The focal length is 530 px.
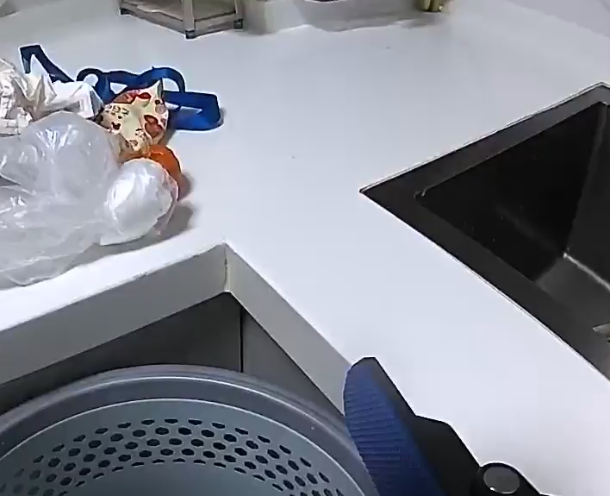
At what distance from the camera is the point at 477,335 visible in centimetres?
24.2

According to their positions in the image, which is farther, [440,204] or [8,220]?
[440,204]

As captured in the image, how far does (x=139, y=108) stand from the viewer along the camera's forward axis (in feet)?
1.186

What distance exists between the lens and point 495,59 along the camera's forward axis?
58.0cm

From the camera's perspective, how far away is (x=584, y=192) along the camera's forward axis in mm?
566

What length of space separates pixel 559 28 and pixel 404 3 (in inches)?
9.23

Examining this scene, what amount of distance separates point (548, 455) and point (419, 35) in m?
0.569

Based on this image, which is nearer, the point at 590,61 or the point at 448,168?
the point at 448,168

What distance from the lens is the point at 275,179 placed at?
0.341 m

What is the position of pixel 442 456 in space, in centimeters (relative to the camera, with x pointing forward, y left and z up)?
(8.5, -2.5, -3.5)

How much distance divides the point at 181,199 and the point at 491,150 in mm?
239

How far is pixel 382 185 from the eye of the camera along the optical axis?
13.48 inches

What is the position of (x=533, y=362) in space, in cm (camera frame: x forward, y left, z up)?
(23.0, -11.1, -5.2)

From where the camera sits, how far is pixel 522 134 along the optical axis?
1.379 ft

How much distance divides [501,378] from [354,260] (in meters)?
0.100

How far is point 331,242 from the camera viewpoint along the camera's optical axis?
29.1 cm

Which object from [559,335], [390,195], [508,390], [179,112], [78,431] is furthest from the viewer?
[179,112]

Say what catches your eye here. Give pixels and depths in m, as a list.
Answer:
- orange patterned wrapper (143, 119): 0.359 m
- dark sink (581, 201): 0.572 m
